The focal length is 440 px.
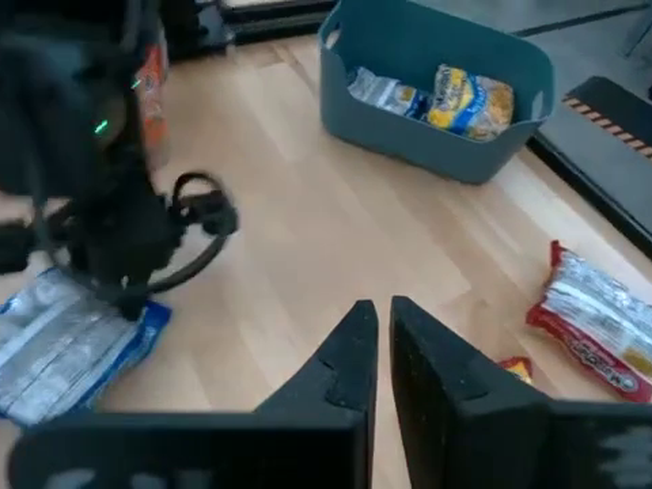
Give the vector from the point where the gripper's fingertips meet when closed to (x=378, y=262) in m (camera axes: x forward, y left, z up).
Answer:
(0.351, -0.041, -0.001)

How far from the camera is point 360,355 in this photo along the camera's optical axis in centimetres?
7.2

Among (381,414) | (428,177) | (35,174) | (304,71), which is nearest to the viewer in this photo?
(35,174)

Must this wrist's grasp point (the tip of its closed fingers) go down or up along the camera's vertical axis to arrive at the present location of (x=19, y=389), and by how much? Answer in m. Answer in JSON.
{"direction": "down", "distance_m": 0.079}

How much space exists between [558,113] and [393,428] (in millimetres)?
2318

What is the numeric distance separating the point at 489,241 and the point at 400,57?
0.962 ft

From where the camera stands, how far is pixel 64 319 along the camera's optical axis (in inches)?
13.19

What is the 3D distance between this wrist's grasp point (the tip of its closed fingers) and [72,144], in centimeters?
19.6

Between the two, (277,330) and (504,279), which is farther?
(504,279)

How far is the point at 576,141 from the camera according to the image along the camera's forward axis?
2079mm

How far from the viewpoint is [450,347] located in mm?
75

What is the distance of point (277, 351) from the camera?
38.7 cm

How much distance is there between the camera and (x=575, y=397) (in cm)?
40.0

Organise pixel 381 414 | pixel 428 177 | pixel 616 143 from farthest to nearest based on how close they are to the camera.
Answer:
pixel 616 143, pixel 428 177, pixel 381 414

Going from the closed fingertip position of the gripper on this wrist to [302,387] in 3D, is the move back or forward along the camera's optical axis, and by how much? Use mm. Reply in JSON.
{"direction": "back", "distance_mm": 46}

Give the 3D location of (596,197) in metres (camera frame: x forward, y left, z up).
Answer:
(0.557, -0.353, 0.061)

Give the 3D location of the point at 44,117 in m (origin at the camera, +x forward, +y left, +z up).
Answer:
(0.218, 0.138, 0.062)

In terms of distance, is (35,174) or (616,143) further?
(616,143)

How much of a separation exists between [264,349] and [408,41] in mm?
455

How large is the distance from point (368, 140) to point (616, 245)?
33.0 cm

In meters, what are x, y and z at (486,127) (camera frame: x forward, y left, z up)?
(0.517, -0.192, 0.140)

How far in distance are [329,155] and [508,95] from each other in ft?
0.81

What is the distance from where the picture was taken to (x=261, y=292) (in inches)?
16.55

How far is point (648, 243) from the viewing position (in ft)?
1.71

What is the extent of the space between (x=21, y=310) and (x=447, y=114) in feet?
1.53

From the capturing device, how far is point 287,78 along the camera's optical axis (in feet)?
2.06
